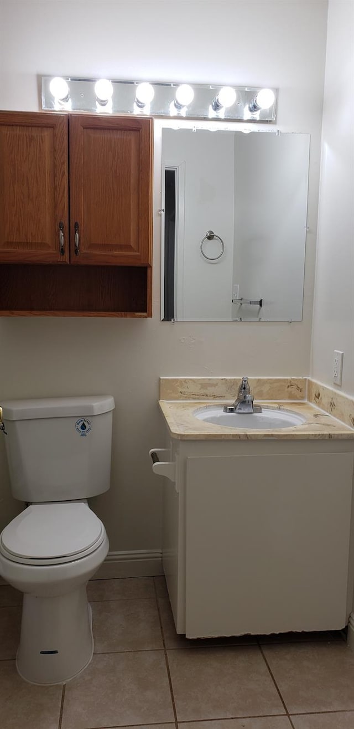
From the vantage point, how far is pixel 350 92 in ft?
6.46

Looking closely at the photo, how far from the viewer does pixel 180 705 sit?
167 centimetres

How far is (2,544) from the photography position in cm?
175

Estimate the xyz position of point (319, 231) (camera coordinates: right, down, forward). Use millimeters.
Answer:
(587, -546, 2295)

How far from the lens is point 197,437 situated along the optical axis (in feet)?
5.84

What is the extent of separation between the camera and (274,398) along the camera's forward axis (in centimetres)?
238

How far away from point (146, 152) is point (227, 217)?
44cm

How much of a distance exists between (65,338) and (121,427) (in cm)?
44

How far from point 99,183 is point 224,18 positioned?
86cm

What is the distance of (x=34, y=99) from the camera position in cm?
212

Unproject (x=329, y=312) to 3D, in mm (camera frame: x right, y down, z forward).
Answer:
(593, -201, 2176)

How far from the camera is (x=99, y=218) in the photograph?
2.02 meters

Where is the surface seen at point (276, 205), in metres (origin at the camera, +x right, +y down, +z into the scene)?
(0.41, -0.65, 2.28)

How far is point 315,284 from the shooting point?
7.68ft

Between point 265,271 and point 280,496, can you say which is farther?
point 265,271

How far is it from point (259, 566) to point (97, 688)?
25.0 inches

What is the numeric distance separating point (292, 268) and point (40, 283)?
1.03 metres

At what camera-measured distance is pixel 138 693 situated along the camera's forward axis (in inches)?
67.5

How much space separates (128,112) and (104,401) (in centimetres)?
112

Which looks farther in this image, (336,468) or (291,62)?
(291,62)

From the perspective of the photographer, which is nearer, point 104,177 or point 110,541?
point 104,177
